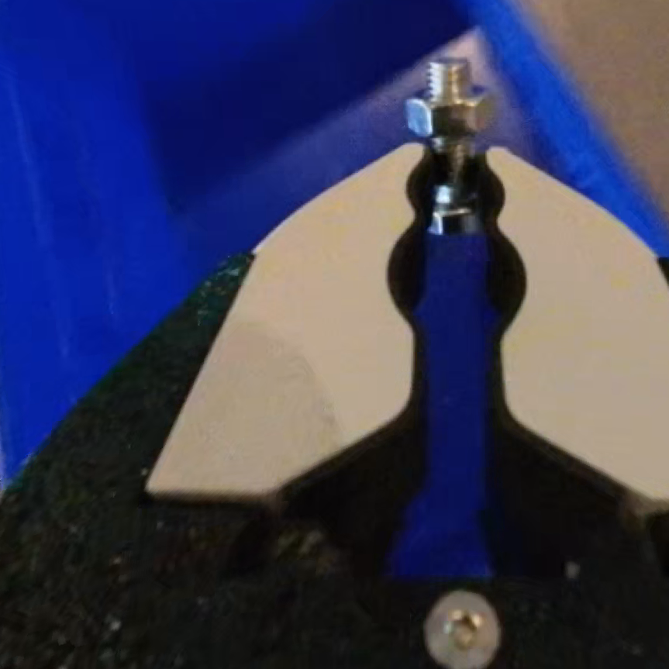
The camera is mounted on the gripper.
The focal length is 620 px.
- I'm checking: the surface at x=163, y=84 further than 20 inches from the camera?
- no
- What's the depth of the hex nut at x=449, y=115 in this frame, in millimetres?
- 119 millimetres
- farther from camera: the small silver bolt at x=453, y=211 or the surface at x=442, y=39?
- the surface at x=442, y=39
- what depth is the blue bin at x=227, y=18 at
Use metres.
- 0.308 metres
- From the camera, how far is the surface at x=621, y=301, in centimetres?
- 8.2 centimetres
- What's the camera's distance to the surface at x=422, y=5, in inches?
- 10.9 inches
